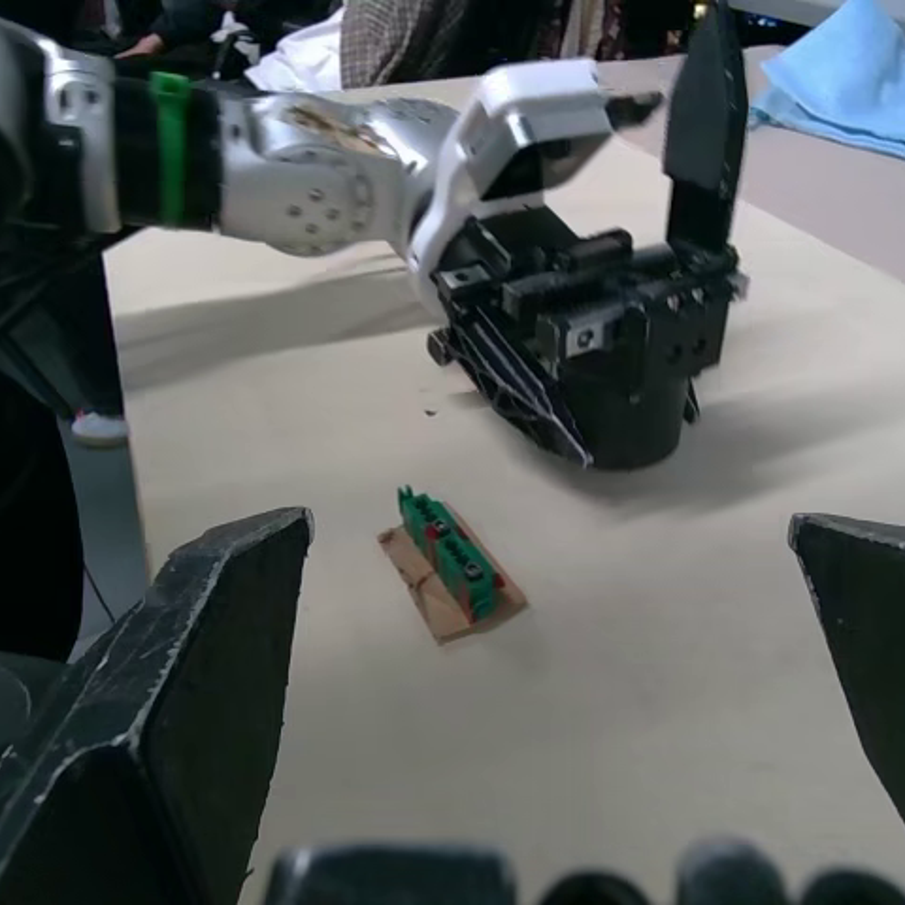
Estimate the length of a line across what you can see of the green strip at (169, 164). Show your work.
Real size ≈ 5.4 cm
Edge pixels: (169, 74), (169, 225)
Apparent size = 225 - 74 = 151 px
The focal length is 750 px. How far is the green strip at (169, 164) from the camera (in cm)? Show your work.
Distance = focal length · real size / apparent size = 750 · 5.4 / 151 = 26.8 cm
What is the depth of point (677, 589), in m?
0.22
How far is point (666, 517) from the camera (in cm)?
24.6
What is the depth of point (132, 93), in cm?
26.5
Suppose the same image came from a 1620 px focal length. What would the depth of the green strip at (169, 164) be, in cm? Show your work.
Distance = focal length · real size / apparent size = 1620 · 5.4 / 151 = 57.9 cm
